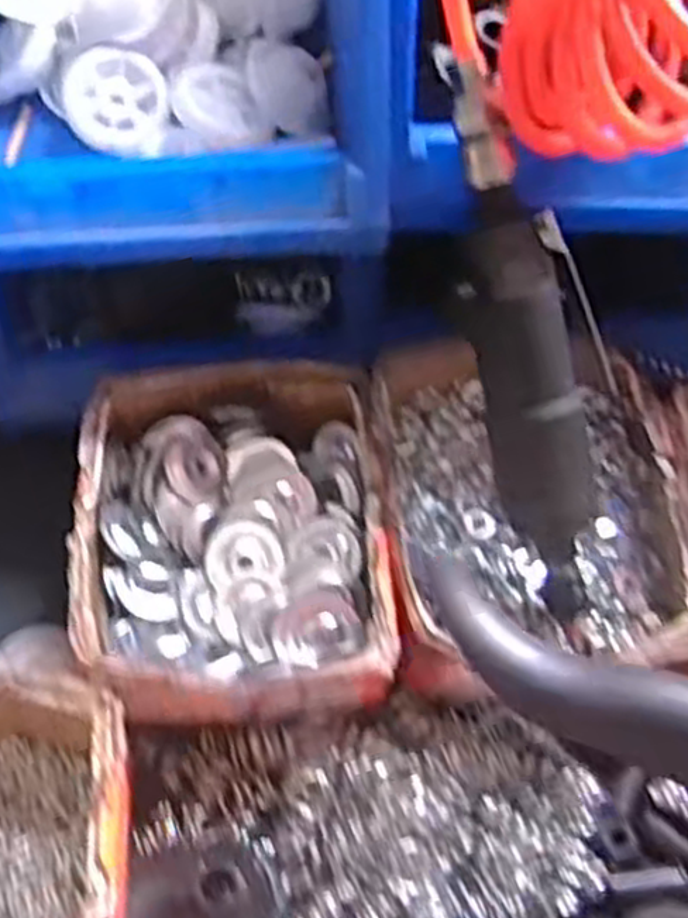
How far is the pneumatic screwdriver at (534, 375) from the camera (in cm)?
42.6
